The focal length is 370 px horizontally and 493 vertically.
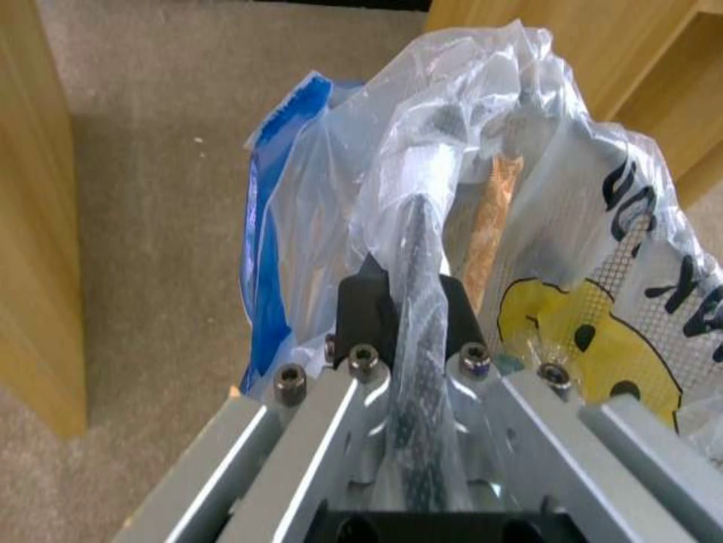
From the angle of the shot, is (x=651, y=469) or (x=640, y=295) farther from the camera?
(x=640, y=295)

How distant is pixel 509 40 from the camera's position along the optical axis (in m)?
0.144

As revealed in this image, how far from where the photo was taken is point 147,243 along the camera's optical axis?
524 millimetres

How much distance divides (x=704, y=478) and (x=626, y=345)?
0.580ft

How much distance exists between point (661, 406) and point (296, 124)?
0.229 m

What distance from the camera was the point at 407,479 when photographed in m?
0.088

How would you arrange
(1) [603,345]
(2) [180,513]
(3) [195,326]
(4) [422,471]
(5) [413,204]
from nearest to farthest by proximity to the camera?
(2) [180,513] < (4) [422,471] < (5) [413,204] < (1) [603,345] < (3) [195,326]

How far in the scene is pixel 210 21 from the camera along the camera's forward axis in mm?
763

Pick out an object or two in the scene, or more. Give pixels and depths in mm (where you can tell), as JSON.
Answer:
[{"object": "trash bin", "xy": [282, 248]}, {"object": "bag", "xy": [648, 226], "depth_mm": 186}]

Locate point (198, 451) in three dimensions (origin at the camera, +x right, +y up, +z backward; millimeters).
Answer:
(-32, -27, -72)

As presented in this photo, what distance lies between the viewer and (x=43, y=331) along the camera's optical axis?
0.320 m

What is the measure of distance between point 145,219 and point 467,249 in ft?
1.687

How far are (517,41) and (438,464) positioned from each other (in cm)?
12.7

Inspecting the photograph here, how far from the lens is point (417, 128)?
0.406 ft

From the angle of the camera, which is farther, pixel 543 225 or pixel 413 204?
pixel 543 225

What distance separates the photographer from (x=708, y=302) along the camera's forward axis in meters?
0.184

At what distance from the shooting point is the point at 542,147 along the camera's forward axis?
169mm

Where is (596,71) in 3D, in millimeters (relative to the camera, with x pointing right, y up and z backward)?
(313, 196, -472)
